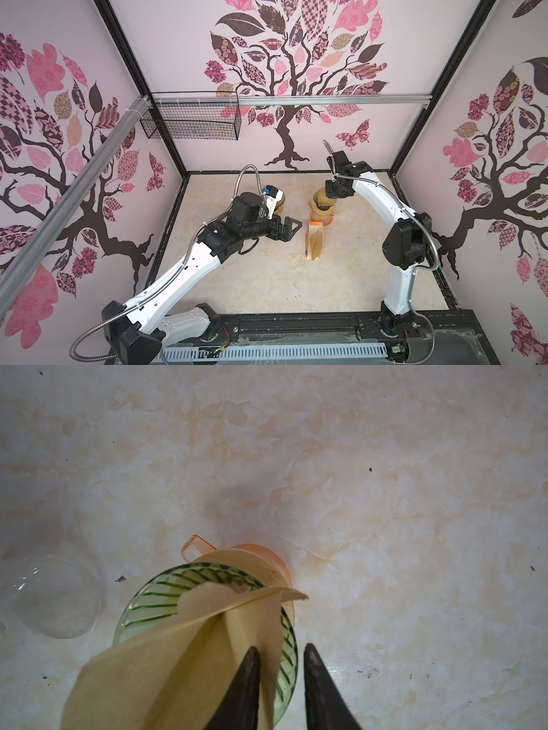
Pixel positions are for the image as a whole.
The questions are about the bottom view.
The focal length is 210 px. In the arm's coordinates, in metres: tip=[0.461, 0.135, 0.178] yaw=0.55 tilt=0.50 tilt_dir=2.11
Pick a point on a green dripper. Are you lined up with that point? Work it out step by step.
Green dripper: pixel (147, 596)
Spot straight below the gripper: (277, 655)
Offset right in the picture ≈ -0.067 m
Offset up in the picture ≈ 0.023 m
Picture right, in the arm's axes = (cos(yaw), sin(yaw)) = (cos(0.55), sin(0.55)) = (0.853, 0.523)
Picture up, in the arm's axes = (-sin(yaw), cos(yaw)) = (-0.523, 0.853)
Move = offset right × picture right + offset up × picture up = -0.067 × (0.853, 0.523) + 0.023 × (-0.523, 0.853) = (-0.069, -0.015) m
Target = tip + move = (0.461, 0.135) + (-0.069, -0.015) = (0.392, 0.120) m
Distance to move = √((-0.069)² + (-0.015)²) = 0.071 m
Lined up (within 0.02 m)? 0.071 ≥ 0.02, so no
